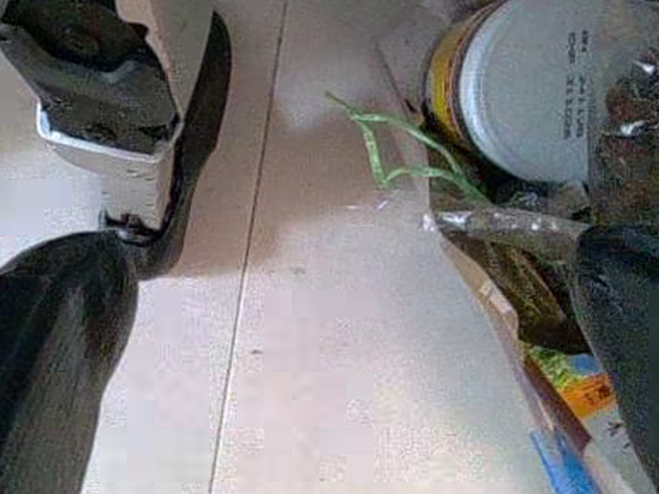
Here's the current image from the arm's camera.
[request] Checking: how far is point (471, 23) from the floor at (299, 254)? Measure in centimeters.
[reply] Just about 24.6cm.
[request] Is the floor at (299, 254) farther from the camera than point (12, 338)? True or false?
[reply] true
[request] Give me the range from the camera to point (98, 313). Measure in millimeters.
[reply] That's 82mm.
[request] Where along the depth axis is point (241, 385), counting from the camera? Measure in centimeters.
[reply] Looks like 58.5cm.
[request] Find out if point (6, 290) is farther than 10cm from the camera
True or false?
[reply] false
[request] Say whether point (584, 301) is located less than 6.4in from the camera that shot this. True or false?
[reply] true
